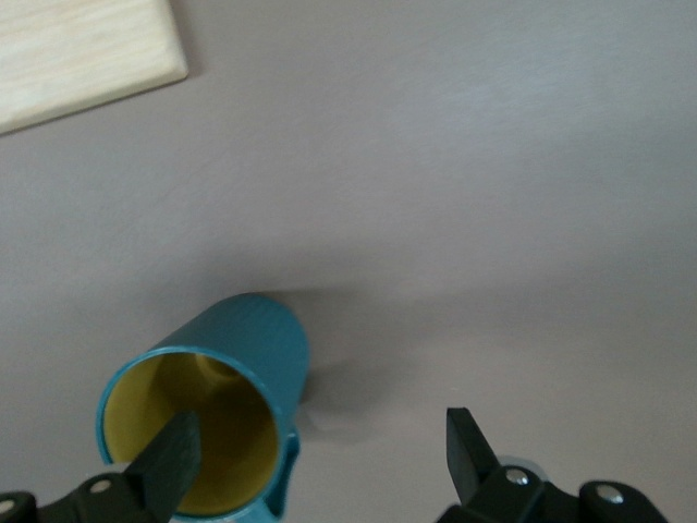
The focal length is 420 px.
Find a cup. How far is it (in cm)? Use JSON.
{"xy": [237, 391], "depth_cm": 25.8}
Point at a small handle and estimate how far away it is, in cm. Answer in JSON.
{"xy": [274, 506], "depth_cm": 20.0}
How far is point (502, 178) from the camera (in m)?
0.242
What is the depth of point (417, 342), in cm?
26.0
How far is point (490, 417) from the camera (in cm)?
26.6
